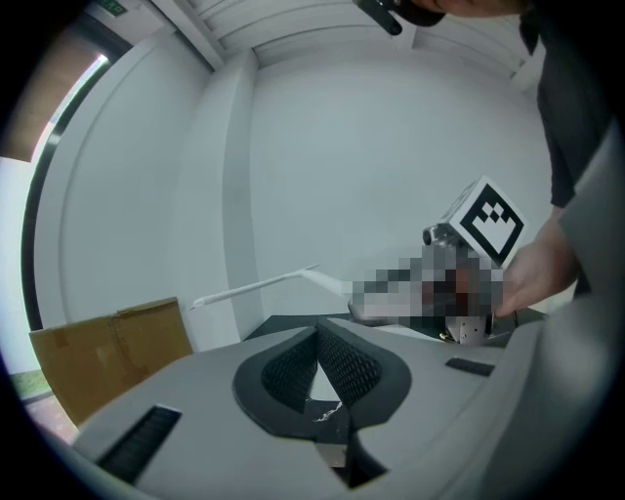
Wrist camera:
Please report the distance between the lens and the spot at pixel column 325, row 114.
Depth: 63.1 centimetres.
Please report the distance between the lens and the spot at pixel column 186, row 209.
Depth: 54.5 centimetres.
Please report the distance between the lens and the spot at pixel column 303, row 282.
Depth: 64.4 centimetres.
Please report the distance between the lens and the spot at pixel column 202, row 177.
Depth: 53.2 centimetres.
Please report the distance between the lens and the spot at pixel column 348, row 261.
Depth: 60.8 centimetres.
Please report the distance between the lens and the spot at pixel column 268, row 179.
Depth: 68.5 centimetres.
